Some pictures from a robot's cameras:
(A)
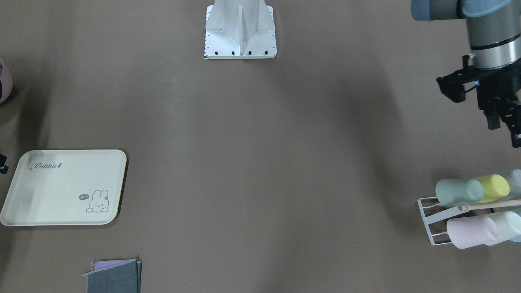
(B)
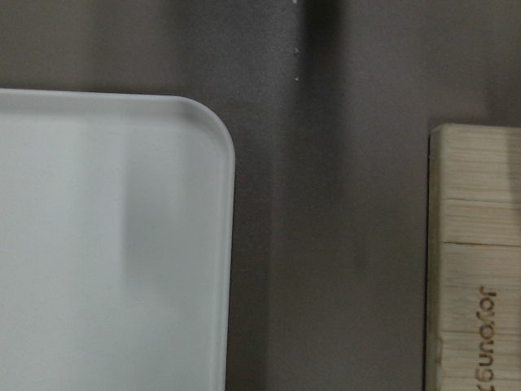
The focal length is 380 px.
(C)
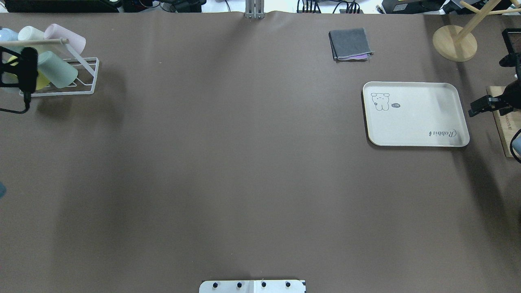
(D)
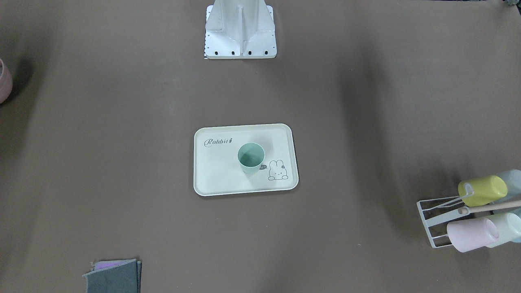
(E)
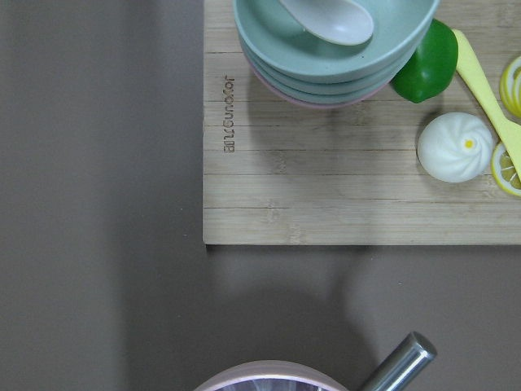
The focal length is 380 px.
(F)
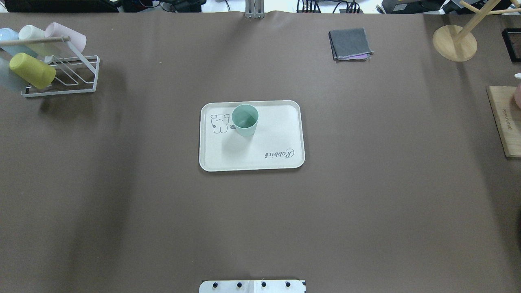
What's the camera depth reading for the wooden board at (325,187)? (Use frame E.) 34.6 cm
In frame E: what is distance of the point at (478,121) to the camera 31.4 cm
